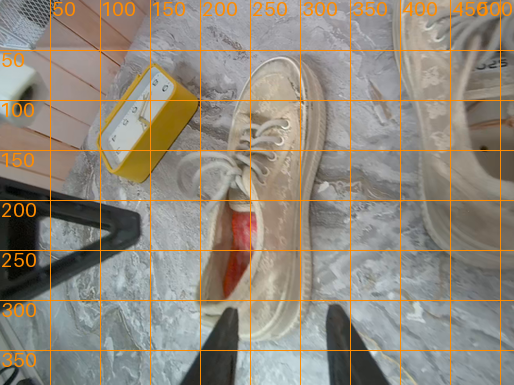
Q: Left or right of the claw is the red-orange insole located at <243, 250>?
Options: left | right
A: left
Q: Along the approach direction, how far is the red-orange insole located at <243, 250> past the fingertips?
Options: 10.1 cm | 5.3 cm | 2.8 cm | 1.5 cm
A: 10.1 cm
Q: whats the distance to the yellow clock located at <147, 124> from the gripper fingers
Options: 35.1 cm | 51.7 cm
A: 35.1 cm
